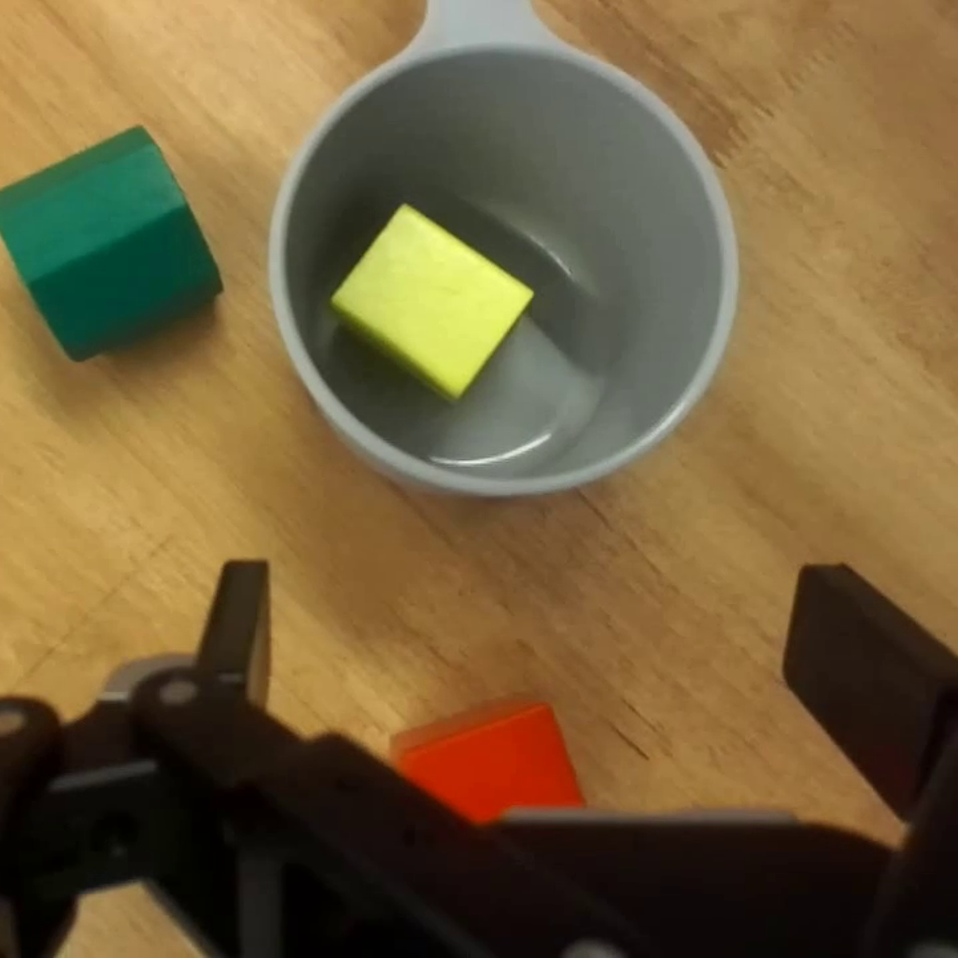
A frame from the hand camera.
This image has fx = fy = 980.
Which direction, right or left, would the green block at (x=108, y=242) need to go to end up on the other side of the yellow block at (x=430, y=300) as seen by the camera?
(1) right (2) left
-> 1
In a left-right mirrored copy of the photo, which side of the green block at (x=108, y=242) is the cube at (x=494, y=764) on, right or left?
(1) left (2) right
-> 1
